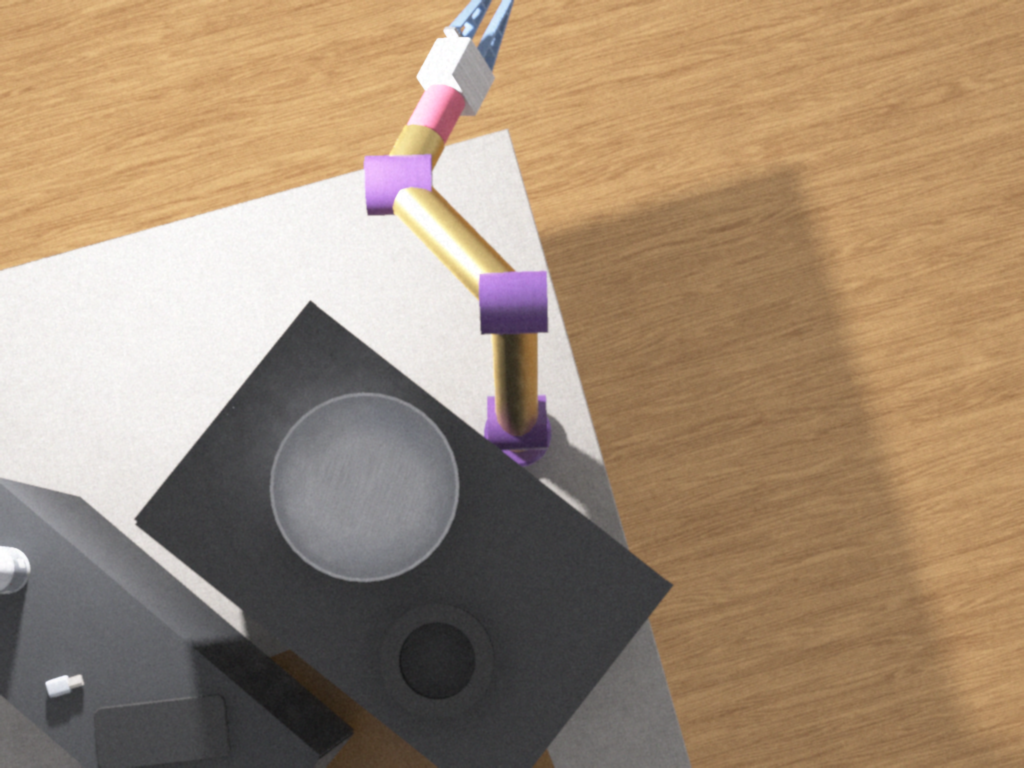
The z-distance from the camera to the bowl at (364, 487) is 2.18 m.
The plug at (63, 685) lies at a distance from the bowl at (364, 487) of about 0.46 m.
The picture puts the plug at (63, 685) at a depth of 2.38 m.
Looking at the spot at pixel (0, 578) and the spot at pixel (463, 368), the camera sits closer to the spot at pixel (0, 578).
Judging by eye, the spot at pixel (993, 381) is 3.69 m from the camera.
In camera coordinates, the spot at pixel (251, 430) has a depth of 2.19 m.
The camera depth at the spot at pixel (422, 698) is 2.12 m.
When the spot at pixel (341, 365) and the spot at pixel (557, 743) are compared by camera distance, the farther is the spot at pixel (557, 743).
